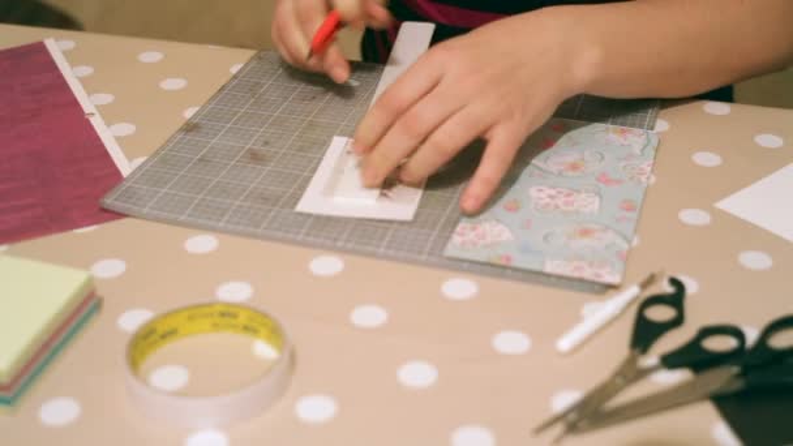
- the blue floral fabric piece z distance from camera: 77.2 cm
- the clear tape roll at pixel x=211, y=403 z distance from camera: 63.2 cm
- the gray cutting mat z distance from camera: 82.4 cm
- the white pen z distance from camera: 68.8 cm
